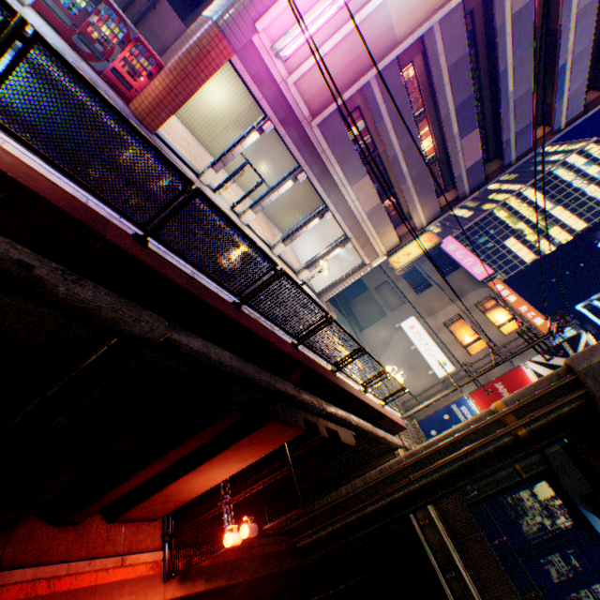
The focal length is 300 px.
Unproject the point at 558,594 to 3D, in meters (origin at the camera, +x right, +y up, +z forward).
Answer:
(56.66, -64.68, 65.81)

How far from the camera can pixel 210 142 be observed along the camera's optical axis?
64.9ft

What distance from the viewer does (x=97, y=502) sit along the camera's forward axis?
287 inches

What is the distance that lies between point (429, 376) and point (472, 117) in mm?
18607

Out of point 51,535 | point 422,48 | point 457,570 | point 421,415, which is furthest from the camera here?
point 421,415

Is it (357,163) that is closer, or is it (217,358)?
(217,358)

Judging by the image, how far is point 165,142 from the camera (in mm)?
13297

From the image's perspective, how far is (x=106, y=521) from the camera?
8398 millimetres

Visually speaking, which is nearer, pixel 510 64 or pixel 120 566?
pixel 120 566

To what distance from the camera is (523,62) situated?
14.8 m

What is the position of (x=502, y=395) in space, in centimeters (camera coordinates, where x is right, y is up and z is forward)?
(1557, -730, 2302)

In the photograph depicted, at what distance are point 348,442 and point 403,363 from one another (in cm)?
1823

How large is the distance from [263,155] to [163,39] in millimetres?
8433

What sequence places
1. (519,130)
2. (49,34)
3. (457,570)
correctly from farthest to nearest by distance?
(519,130)
(457,570)
(49,34)

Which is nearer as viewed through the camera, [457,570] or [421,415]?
[457,570]

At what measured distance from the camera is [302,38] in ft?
33.6

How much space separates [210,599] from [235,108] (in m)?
24.0

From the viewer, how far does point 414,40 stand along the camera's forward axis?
12586mm

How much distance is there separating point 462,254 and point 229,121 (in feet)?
76.2

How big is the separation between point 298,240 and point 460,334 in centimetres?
1633

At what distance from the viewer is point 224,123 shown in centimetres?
1930

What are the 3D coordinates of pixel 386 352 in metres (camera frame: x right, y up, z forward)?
(8.15, -4.89, 28.20)

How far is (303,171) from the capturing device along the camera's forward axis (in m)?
15.3
